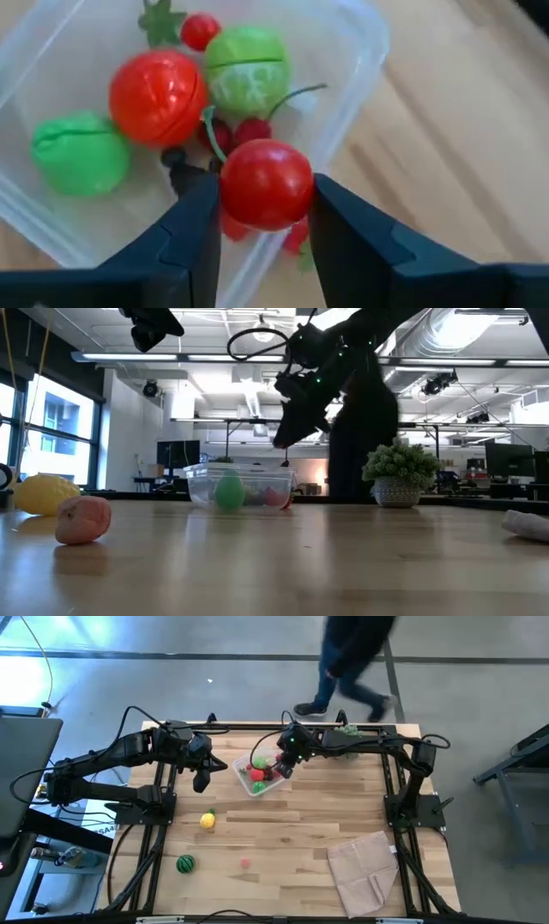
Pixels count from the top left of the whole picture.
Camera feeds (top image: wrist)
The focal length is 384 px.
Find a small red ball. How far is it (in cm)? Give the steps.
Location: (264, 183)
Opposite edges: (221, 184), (313, 184)
Apparent span = 313 - 221 = 92 px
True span ≈ 2.3 cm
Distance = focal length × true span / apparent span = 384 × 2.3 / 92 = 9.6 cm
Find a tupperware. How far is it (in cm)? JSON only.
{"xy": [2, 168], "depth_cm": 25.1}
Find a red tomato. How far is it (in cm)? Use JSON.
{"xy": [157, 97], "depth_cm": 20.9}
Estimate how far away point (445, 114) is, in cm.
23.0
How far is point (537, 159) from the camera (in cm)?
21.6
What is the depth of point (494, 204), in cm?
21.1
